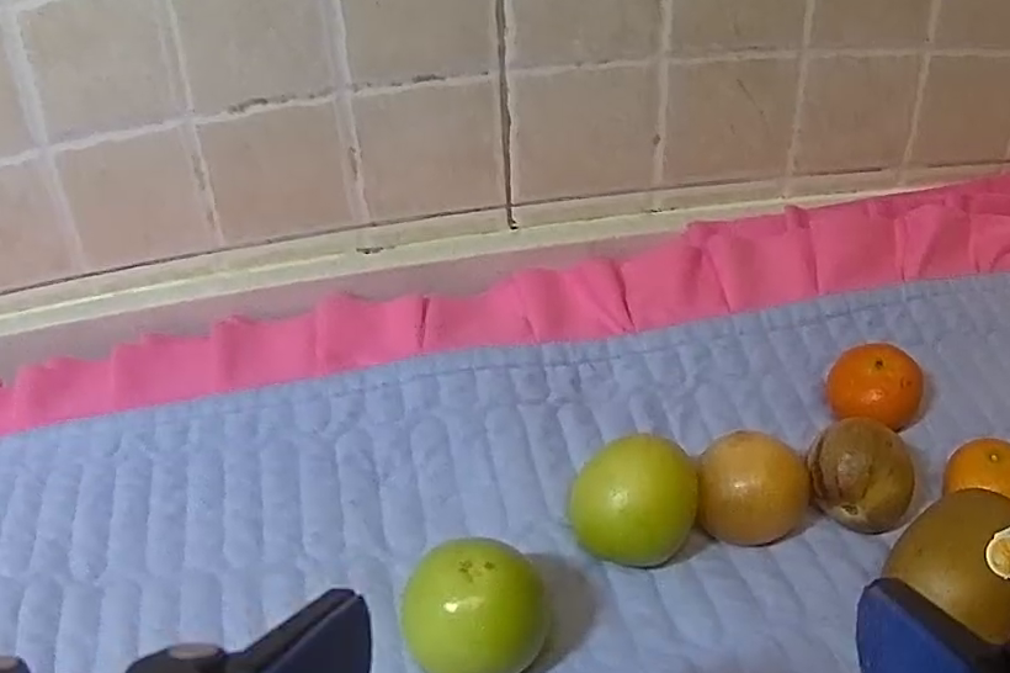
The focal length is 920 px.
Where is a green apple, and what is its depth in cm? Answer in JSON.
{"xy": [474, 610], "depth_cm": 27.3}
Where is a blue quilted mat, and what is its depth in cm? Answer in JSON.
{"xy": [31, 538], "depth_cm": 30.5}
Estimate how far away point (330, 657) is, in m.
0.125
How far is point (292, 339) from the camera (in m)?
0.401
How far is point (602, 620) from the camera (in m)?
0.312
